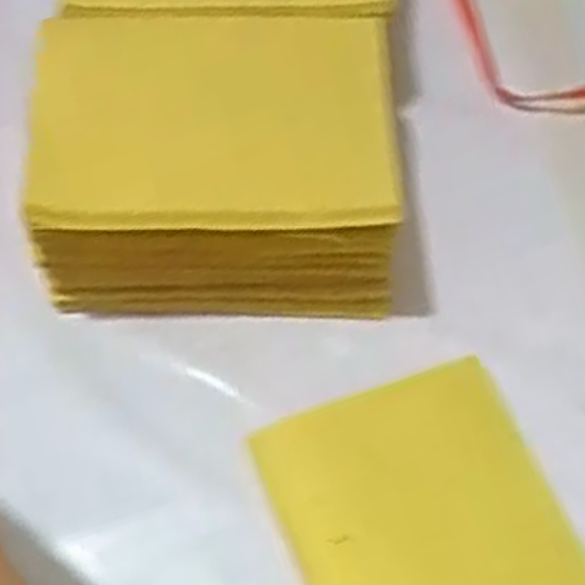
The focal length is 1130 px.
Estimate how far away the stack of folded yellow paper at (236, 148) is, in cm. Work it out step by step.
Endpoints: (22, 180), (402, 178)
Real size ≈ 18.1 cm
Apparent size = √((402 - 22)² + (180 - 178)²) = 380 px
Distance = focal length · real size / apparent size = 1130 · 18.1 / 380 = 53.8 cm
